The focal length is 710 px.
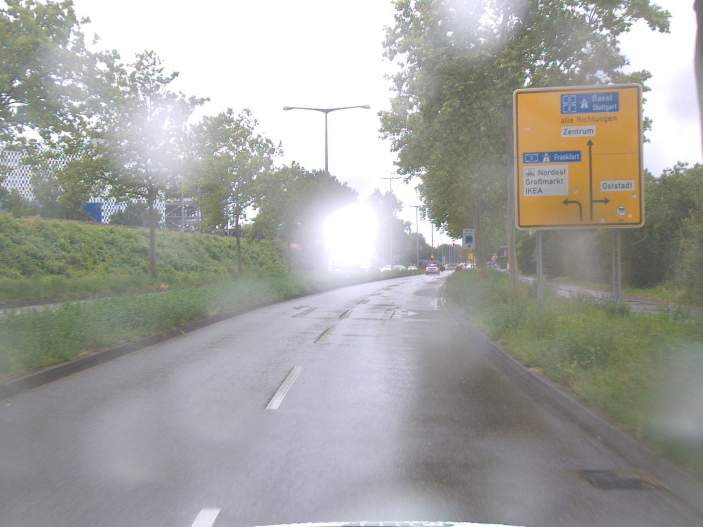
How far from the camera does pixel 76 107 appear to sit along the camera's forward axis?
2262cm

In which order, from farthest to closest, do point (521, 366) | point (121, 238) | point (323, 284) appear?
1. point (121, 238)
2. point (323, 284)
3. point (521, 366)

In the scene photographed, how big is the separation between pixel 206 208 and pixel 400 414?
152 ft

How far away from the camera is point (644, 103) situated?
15969 mm

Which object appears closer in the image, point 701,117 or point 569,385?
point 569,385

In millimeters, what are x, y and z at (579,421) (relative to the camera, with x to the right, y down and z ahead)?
(2201, 1457, 6827)

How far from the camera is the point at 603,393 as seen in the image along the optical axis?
697 centimetres

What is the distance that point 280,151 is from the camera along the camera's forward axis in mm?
53822

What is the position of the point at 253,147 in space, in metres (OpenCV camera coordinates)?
(-7.42, -8.35, 53.63)

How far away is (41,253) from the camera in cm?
5428

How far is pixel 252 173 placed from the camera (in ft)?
174

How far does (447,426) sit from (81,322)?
906 cm

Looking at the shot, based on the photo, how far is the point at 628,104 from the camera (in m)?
16.0

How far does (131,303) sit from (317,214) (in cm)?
5960

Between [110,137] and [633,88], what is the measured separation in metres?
26.6

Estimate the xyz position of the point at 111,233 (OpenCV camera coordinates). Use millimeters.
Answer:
(-24076, -2854, 71538)

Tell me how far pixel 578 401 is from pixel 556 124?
10.3m

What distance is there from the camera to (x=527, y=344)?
10621mm

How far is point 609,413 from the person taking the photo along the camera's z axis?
656 cm

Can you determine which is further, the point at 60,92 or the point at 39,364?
the point at 60,92

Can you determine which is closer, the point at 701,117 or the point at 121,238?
the point at 701,117

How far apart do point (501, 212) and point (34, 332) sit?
10912mm

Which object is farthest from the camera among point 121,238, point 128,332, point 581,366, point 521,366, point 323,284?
point 121,238
